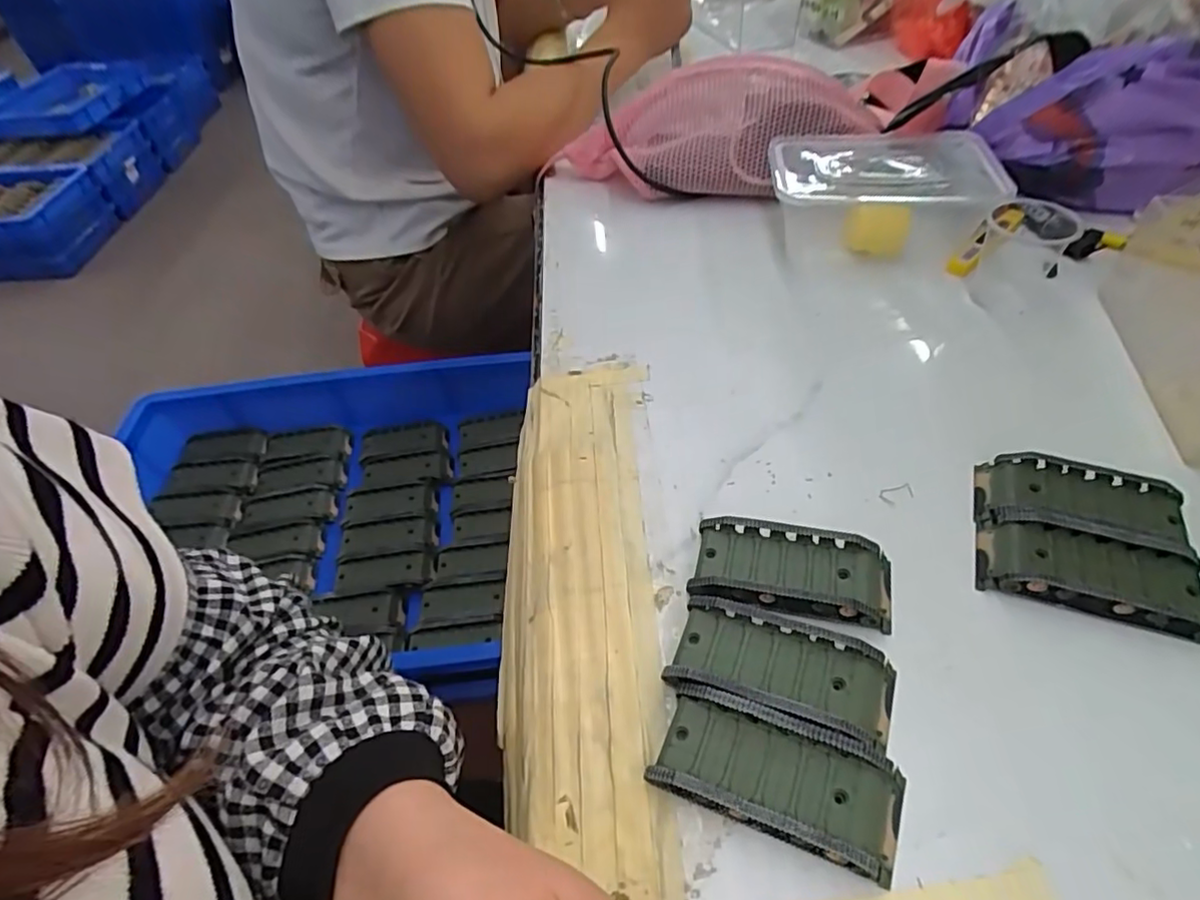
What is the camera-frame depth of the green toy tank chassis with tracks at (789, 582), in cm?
30.9
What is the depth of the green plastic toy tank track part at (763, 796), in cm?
24.9
